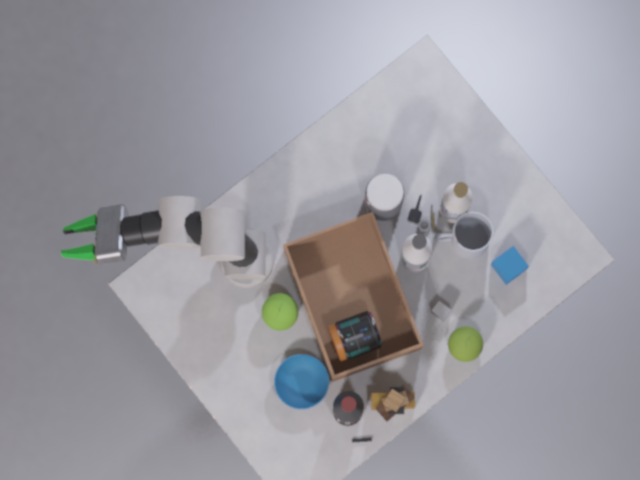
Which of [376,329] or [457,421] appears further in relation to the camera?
[457,421]

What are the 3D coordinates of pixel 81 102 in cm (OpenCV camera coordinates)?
(-62.5, -36.0, 505.4)

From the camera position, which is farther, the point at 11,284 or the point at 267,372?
the point at 11,284

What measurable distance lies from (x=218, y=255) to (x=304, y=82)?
143.7cm

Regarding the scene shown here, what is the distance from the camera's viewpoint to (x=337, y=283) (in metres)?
4.092

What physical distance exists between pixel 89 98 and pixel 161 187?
0.305 meters

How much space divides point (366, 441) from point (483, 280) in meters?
0.422

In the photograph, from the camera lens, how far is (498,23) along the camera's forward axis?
16.676 ft

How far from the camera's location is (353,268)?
4.097 metres

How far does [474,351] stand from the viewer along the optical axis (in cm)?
400.8

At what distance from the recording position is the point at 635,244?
16.363 feet

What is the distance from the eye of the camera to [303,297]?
4.015m

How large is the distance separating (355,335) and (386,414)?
0.574 ft

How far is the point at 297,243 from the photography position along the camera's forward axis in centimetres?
405.0

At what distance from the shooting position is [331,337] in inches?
159.14

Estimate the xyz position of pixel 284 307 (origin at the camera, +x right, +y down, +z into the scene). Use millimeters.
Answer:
(-74, 140, 4016)

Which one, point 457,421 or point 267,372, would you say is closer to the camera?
point 267,372
